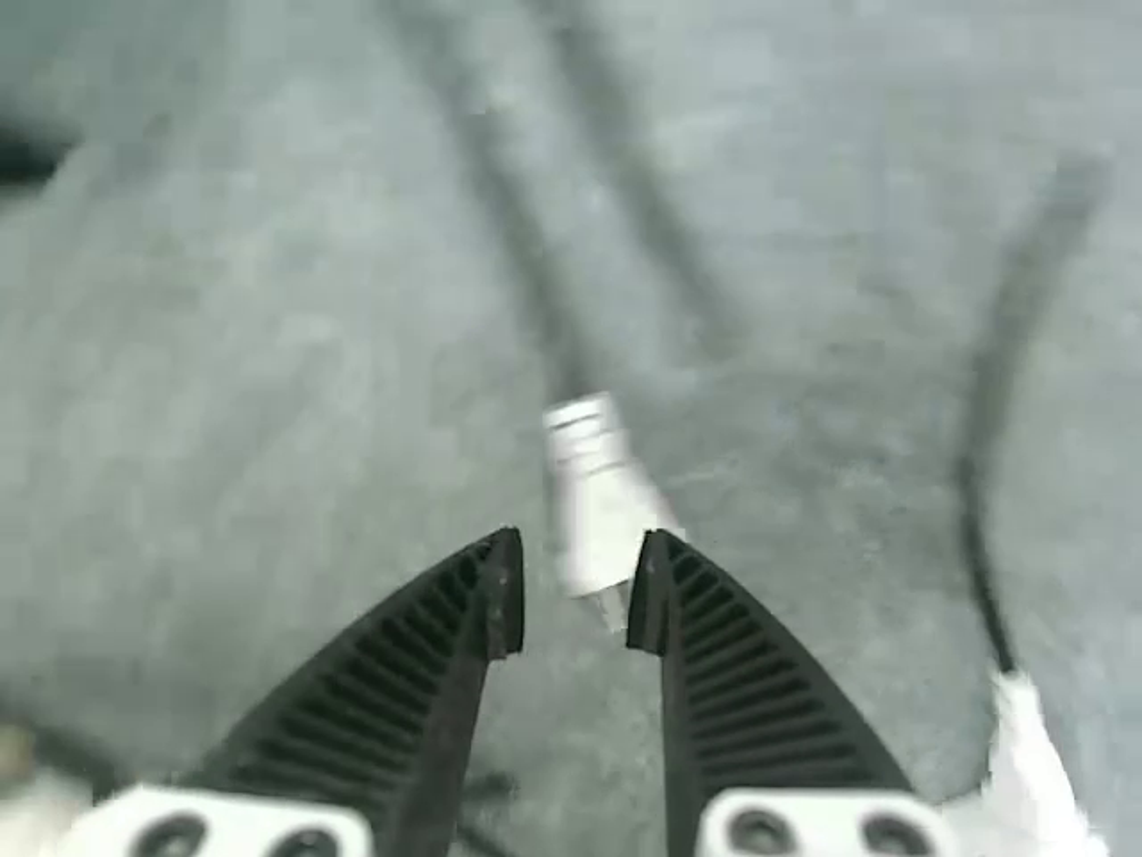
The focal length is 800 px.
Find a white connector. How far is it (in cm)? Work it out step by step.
Position in the image: (609, 500)
Edges: (558, 533), (653, 486)
Apparent span = √((653 − 558)² + (533 − 486)²) = 106 px
Actual span ≈ 2.3 cm
Depth = focal length × actual span / apparent span = 800 × 2.3 / 106 = 17.4 cm
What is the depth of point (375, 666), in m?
0.096
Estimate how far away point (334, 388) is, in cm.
16.2
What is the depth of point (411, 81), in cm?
15.6
